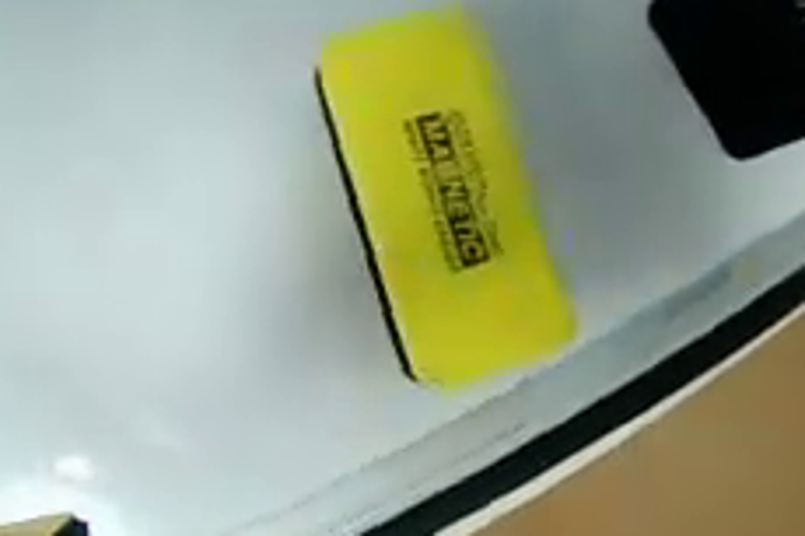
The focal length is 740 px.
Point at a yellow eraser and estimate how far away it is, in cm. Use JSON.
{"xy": [477, 306], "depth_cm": 20.7}
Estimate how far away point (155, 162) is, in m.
0.21
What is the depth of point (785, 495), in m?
1.16
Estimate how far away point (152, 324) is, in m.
0.20
